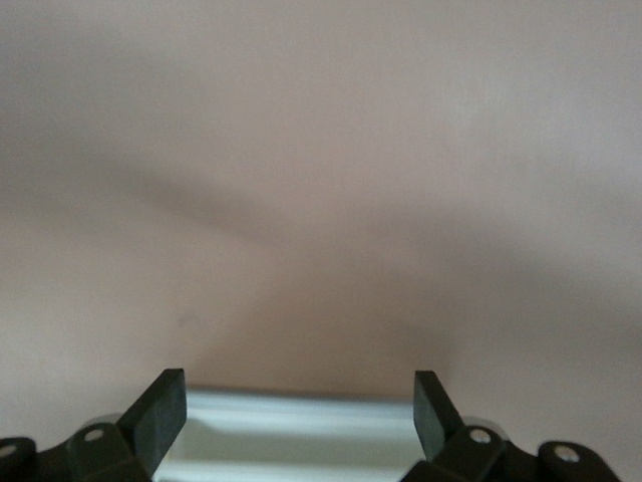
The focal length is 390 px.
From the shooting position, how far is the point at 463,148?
1.011 feet

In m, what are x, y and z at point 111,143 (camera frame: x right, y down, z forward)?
(-0.166, -0.080, 0.301)

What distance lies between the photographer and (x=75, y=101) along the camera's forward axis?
0.289 meters

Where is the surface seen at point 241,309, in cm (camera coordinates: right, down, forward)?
(-7.6, 5.9, 35.7)

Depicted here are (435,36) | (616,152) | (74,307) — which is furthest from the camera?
(74,307)

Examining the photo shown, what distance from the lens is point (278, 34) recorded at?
0.907ft

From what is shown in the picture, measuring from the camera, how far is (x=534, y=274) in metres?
0.351

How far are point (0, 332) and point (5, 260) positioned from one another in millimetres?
77

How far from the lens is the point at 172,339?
36.7cm

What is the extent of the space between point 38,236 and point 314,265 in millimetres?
236

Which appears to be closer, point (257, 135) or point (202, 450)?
point (257, 135)

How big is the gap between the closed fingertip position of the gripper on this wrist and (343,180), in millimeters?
192

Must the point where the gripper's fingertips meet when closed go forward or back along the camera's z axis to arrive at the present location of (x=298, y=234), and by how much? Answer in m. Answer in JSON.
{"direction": "forward", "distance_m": 0.167}

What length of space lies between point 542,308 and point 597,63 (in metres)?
0.210

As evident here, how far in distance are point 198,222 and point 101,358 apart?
0.576 feet

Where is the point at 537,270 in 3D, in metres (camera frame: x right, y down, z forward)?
(0.193, 0.023, 0.350)

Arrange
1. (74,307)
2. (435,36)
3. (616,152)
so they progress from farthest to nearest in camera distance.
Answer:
(74,307) → (616,152) → (435,36)

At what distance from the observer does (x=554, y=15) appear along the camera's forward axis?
27.5 centimetres

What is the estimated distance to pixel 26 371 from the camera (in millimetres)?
376

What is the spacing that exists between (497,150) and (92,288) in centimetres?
36.6

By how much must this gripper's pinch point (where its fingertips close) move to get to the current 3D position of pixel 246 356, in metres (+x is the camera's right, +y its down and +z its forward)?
(-0.065, 0.046, 0.212)

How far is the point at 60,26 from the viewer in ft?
0.892

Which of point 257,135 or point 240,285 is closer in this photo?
point 257,135

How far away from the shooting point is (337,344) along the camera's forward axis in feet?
1.226

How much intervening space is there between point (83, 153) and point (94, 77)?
58mm

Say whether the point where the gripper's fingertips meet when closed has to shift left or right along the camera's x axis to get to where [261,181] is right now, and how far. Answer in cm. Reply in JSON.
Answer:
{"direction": "left", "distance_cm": 4.0}

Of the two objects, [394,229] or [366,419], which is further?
[366,419]
